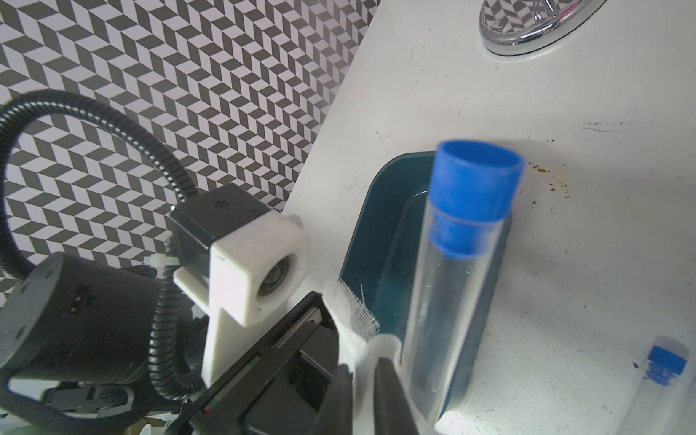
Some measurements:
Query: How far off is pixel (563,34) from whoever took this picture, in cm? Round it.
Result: That's 31cm.
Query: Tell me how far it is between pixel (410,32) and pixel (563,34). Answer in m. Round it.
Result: Roughly 0.27m in a straight line.
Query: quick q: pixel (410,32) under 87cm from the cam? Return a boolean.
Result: True
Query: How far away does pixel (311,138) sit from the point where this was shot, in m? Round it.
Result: 0.69m, roughly.
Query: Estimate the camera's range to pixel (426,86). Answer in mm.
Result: Roughly 437mm from the viewpoint.
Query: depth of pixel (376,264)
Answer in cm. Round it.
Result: Roughly 37cm from the viewpoint.
